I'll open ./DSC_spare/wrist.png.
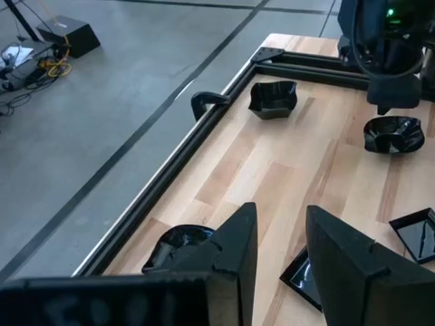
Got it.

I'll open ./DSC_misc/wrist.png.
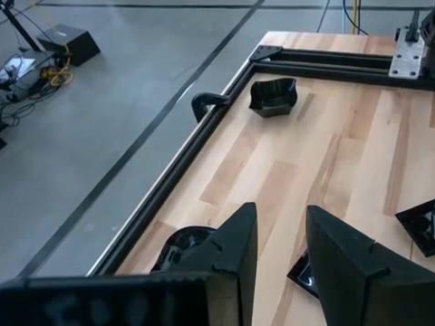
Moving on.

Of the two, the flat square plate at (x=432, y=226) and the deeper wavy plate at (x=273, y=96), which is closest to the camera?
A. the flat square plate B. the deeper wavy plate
A
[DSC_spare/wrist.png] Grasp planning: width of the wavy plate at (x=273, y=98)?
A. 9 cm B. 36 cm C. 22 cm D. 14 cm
A
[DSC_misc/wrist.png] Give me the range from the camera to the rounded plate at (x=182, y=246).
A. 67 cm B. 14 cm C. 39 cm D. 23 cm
C
